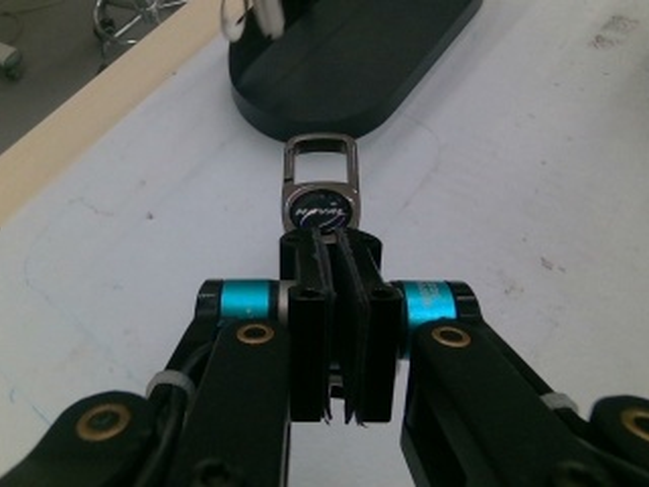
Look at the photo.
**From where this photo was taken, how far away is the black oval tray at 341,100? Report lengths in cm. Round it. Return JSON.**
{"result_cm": 37}

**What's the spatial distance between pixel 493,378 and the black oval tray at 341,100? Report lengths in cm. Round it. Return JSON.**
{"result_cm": 34}

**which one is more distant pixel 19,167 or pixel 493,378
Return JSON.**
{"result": "pixel 19,167"}

